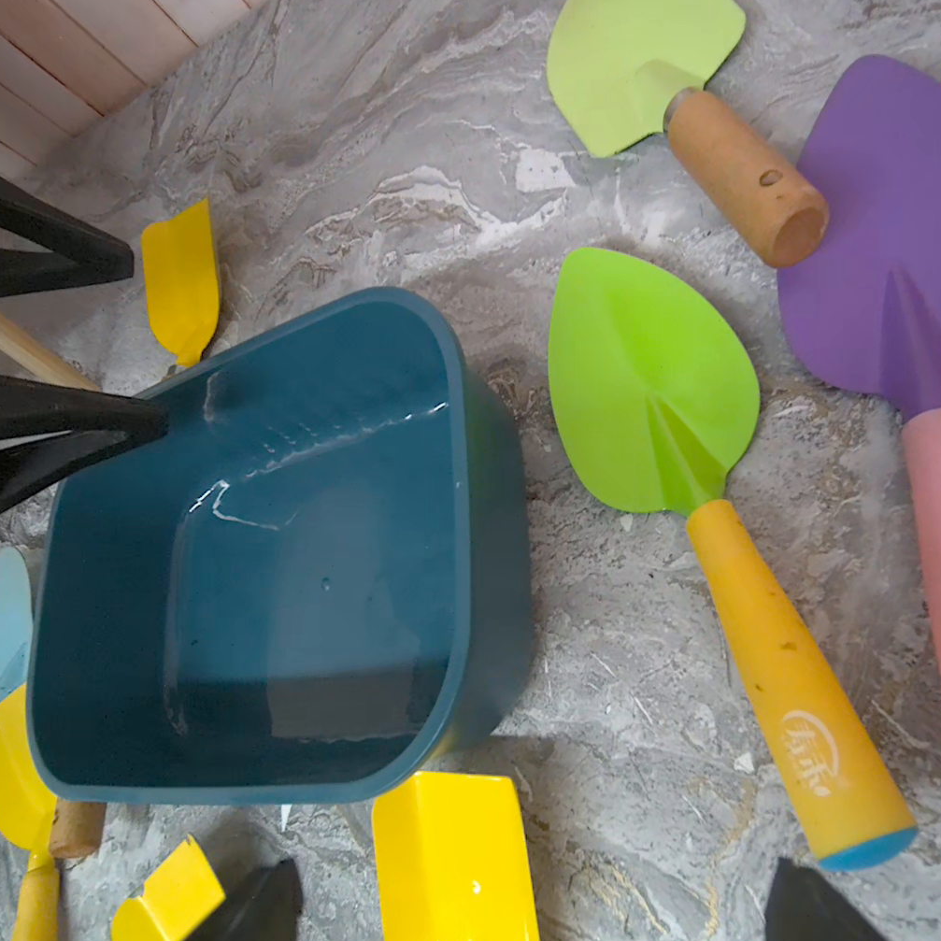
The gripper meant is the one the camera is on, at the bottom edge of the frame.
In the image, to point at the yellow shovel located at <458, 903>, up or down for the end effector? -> Down
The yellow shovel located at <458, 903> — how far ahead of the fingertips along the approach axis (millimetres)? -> 90 mm
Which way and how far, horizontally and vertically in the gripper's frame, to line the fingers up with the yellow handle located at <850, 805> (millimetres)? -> Right by 77 mm, down by 36 mm
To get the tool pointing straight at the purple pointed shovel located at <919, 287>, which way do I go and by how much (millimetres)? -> Right by 118 mm, up by 67 mm
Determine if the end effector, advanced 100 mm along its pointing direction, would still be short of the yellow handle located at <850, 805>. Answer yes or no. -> No
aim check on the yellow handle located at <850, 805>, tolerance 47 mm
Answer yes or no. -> No
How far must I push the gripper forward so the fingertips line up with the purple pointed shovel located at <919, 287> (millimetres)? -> 148 mm
